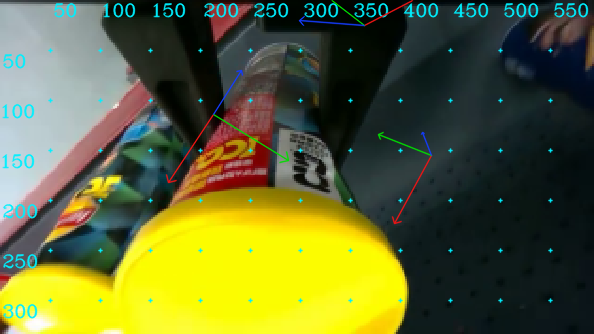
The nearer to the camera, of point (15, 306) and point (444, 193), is point (15, 306).
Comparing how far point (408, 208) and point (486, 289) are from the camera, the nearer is point (486, 289).
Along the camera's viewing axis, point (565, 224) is 29.4 cm out.
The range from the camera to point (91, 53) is 117.1 cm.
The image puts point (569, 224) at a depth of 29.3 cm.
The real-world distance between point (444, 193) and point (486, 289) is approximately 12.5 cm.
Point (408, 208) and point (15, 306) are 39.0 cm apart.
